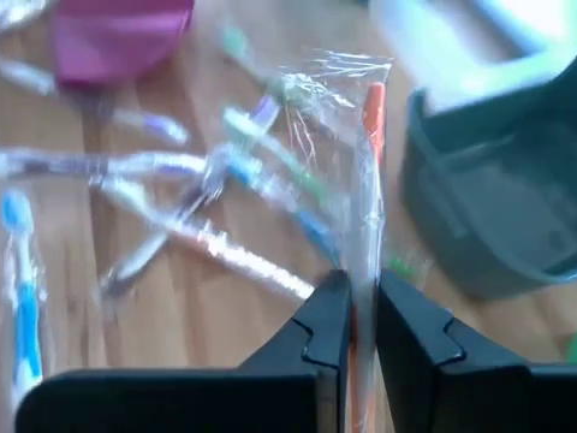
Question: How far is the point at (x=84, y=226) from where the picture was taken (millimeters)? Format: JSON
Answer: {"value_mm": 279}

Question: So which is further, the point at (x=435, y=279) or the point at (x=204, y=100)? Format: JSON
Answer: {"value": "point at (x=204, y=100)"}

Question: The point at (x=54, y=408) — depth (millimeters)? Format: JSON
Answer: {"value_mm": 37}

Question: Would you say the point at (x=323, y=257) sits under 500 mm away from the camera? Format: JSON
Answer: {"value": true}

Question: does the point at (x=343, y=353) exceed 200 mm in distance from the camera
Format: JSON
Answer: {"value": false}

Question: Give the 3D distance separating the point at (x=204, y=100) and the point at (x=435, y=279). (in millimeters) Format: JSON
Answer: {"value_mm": 236}

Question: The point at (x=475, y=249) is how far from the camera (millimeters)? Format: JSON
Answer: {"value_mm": 202}

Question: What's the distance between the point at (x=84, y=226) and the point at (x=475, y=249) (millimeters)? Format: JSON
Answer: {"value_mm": 250}

